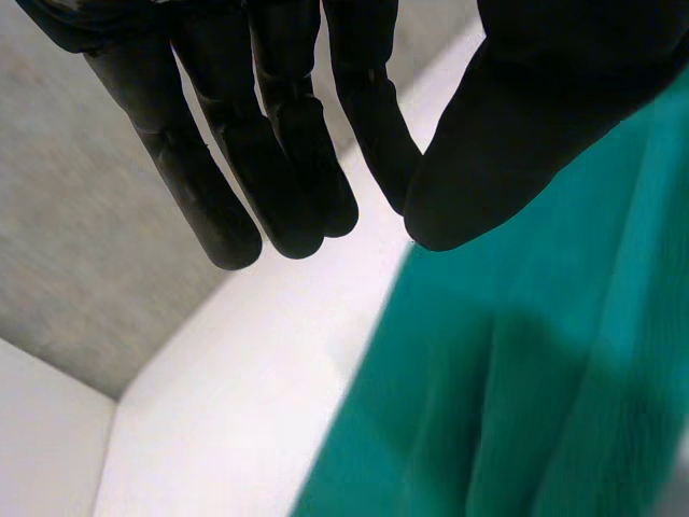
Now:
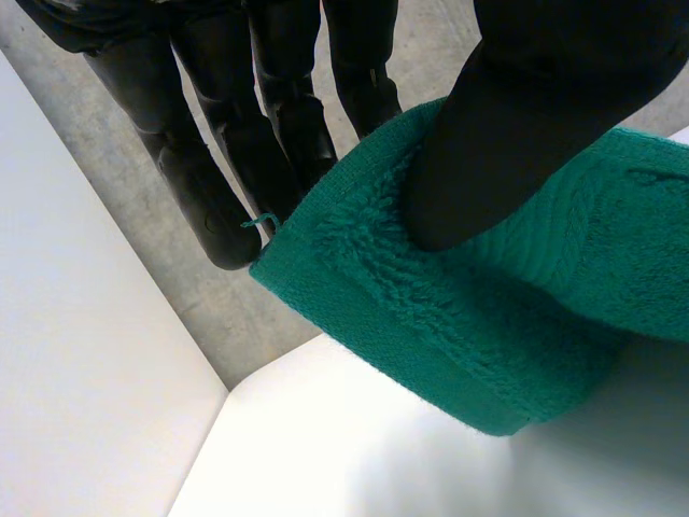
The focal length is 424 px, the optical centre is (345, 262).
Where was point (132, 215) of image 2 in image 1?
out of view
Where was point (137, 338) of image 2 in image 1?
[0, 401]
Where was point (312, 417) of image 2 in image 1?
[187, 407]
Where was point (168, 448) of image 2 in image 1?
[72, 480]
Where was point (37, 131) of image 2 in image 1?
out of view
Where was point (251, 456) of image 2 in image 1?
[147, 456]
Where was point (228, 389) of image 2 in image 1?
[116, 401]
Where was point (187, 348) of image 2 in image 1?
[60, 384]
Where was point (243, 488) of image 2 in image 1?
[145, 485]
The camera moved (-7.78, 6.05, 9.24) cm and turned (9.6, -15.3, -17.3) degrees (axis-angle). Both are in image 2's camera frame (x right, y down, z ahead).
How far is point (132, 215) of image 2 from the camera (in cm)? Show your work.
Match in image 1: out of view, so can't triangulate
Estimated depth: about 61.5 cm
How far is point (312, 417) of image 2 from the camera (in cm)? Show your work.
Match in image 1: (187, 407)
Lens distortion: small
Corrected for the turn = (187, 407) rotated by (-9.6, 15.3, 17.3) degrees = (254, 439)
Shift in x = 254 - 312 = -58 px
Pixels from centre = 254 - 345 = -91 px
Depth = (focal length * move right - pixels from centre * move ahead) / shift = (424 * (-7.78) - (-91) * 9.24) / (-58) = (-3298.72 - (-840.84)) / (-58) = -2457.88 / (-58) = 42.4 cm
